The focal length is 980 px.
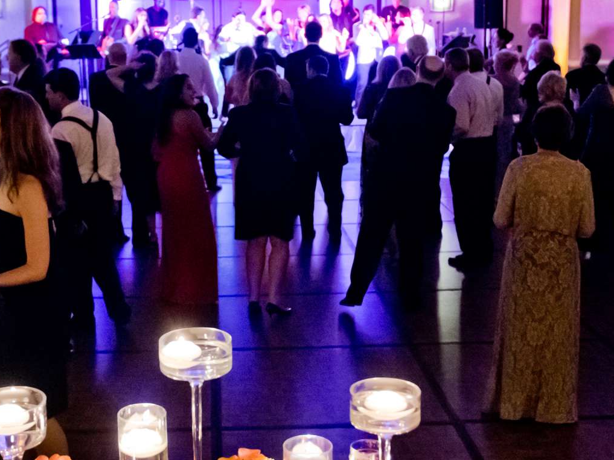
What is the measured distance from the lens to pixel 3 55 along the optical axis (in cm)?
1438

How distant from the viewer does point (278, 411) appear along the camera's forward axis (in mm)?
4474

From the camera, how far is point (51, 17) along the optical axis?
15227mm

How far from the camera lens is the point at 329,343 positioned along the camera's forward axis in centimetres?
537

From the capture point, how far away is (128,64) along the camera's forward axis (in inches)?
277

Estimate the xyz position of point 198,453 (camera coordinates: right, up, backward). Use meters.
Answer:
(-0.26, -0.54, -2.36)

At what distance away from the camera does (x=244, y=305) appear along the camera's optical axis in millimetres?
6040

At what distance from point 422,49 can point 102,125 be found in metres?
2.64

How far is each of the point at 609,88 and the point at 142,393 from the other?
4161 mm

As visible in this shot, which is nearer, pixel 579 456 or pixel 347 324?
pixel 579 456

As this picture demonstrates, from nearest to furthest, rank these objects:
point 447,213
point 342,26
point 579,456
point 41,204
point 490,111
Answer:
1. point 41,204
2. point 579,456
3. point 490,111
4. point 447,213
5. point 342,26

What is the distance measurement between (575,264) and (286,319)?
80.5 inches

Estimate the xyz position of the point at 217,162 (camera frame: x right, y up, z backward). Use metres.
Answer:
(-1.10, 0.83, -11.85)

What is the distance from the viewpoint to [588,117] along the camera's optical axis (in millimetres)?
7264

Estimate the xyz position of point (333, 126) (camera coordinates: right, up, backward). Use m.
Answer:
(0.19, 0.75, -7.06)

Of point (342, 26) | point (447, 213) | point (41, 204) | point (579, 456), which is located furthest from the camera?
point (342, 26)

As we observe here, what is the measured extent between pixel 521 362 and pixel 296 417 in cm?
102

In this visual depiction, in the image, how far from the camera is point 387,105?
562 centimetres

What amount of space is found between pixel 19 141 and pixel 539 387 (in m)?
2.50

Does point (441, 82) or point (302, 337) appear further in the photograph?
point (441, 82)

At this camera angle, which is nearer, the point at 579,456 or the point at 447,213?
the point at 579,456

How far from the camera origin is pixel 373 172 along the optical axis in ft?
19.2

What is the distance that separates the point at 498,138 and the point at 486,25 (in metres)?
6.03
